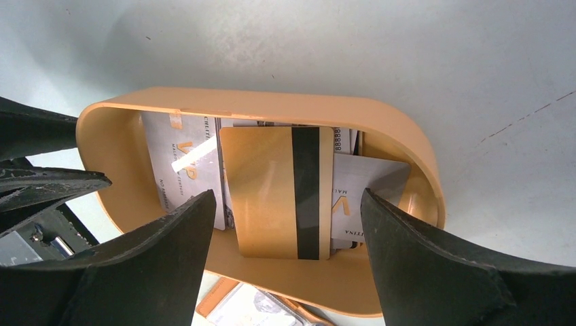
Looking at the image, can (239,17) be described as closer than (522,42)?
No

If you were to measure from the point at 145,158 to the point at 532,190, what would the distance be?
218 millimetres

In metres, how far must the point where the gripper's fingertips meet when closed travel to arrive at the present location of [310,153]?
0.026

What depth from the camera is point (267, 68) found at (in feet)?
0.485

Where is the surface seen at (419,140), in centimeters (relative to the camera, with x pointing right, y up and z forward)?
(5.1, 0.9, 11.5)

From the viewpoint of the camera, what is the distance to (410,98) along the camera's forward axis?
130 millimetres

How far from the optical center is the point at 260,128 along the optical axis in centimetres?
13.6

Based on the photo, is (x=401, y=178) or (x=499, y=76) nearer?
(x=499, y=76)

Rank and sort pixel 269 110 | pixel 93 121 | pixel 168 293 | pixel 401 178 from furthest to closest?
pixel 93 121 > pixel 401 178 > pixel 269 110 > pixel 168 293

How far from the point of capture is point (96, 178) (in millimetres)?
161

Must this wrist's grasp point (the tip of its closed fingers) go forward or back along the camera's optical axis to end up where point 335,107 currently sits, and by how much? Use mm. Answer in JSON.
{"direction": "back", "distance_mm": 34}

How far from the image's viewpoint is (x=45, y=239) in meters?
0.332

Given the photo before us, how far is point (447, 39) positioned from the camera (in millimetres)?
115

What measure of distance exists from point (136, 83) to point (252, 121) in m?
0.098

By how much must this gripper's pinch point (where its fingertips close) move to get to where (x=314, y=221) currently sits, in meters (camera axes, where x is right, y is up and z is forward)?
(0.015, -0.015, 0.009)

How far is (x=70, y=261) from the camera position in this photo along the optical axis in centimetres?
6.3

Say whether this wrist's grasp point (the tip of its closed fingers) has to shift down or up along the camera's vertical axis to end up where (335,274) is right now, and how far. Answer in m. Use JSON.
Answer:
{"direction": "down", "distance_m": 0.044}

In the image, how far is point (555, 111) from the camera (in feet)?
0.370

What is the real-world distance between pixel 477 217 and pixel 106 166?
8.26 inches

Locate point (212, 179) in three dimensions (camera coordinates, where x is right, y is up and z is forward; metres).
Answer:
(-0.048, -0.010, 0.178)

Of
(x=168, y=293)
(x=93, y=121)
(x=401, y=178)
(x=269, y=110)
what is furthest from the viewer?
(x=93, y=121)

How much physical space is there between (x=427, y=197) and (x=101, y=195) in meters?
0.184

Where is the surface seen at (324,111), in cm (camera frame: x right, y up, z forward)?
(1.3, 1.9, 11.1)

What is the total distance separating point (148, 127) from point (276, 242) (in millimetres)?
104

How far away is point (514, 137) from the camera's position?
12.2 centimetres

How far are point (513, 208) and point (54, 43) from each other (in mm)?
287

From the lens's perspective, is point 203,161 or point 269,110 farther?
point 203,161
